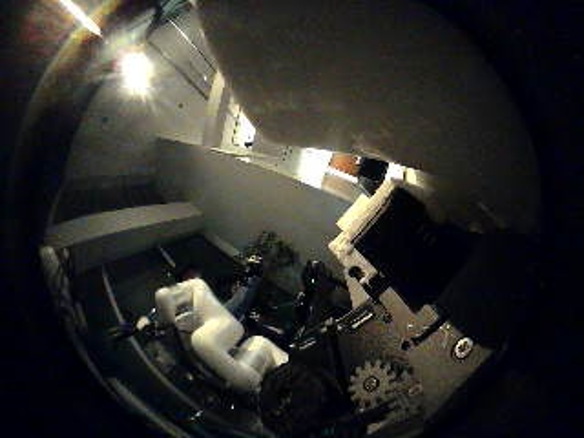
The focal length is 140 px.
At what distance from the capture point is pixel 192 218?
2.623 meters

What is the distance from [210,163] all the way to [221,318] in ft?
9.851

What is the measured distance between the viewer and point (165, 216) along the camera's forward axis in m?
2.177

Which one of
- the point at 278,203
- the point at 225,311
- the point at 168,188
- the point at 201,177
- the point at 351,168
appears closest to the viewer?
the point at 225,311

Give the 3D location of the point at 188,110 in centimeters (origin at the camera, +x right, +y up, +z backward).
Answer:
(-304.1, 316.8, -283.1)

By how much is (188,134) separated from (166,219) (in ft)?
8.606

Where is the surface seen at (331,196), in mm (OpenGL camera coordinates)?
(562, 281, -1871)

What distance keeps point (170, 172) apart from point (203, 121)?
1.780 m

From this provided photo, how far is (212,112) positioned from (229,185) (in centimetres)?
182.9

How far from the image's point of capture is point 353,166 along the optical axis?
4.810 metres

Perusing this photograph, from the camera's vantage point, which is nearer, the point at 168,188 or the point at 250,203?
the point at 250,203

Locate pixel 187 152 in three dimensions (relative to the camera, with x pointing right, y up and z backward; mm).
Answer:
(-2598, 1606, -2756)

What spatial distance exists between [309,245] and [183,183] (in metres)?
3.451

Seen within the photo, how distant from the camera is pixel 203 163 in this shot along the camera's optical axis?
2.599 meters

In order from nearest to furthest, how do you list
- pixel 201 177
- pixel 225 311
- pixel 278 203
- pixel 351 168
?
pixel 225 311
pixel 278 203
pixel 201 177
pixel 351 168

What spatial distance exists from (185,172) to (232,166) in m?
1.711

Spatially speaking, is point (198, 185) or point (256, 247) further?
point (198, 185)

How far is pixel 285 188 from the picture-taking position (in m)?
2.078

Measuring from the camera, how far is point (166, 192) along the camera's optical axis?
11.133 ft

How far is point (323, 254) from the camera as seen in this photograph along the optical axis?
81.33 inches

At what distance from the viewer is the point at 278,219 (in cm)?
222.3

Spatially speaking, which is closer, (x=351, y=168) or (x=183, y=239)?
(x=183, y=239)

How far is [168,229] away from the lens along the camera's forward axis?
7.163ft
